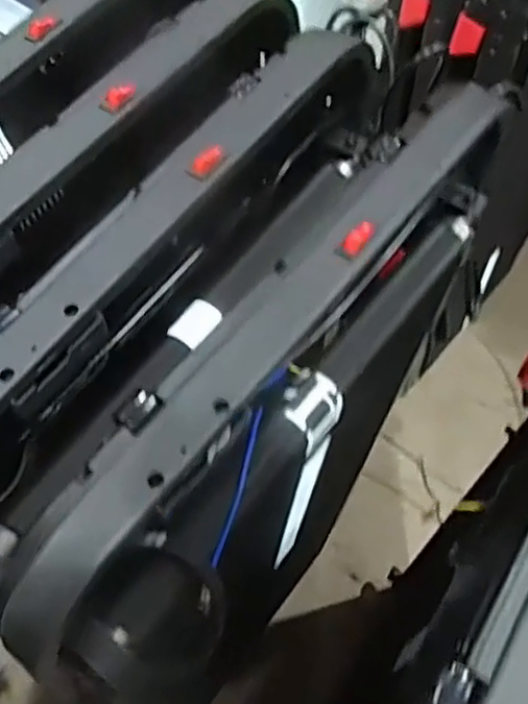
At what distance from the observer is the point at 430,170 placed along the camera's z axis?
44.9cm

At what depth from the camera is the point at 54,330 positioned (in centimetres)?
37.7

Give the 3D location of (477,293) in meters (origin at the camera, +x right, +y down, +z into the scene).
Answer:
(0.413, -0.116, 1.488)

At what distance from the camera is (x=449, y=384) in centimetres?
157.8

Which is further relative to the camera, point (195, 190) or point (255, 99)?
point (255, 99)

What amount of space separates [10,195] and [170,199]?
9.8 cm

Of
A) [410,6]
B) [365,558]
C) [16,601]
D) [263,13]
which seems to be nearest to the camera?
[16,601]

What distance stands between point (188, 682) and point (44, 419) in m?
0.94

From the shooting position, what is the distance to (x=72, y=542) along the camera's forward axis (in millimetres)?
323

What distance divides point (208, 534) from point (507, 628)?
0.606ft

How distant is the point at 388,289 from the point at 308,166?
131mm

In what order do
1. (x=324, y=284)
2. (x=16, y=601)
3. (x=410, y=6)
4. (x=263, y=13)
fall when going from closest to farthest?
(x=16, y=601) < (x=324, y=284) < (x=263, y=13) < (x=410, y=6)

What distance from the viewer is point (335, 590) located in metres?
1.30

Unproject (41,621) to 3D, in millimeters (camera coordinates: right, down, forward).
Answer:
(-105, 126, 322)

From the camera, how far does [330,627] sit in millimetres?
1270

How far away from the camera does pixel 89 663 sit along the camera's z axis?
0.40m

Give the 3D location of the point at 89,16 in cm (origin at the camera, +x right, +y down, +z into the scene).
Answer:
(-13.3, -25.3, 52.4)

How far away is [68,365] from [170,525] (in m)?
0.12

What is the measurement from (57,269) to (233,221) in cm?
20.2

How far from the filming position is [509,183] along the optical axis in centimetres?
137.9

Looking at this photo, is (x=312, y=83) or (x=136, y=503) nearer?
(x=136, y=503)

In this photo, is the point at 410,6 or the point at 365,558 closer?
the point at 410,6

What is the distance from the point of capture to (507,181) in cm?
137.8
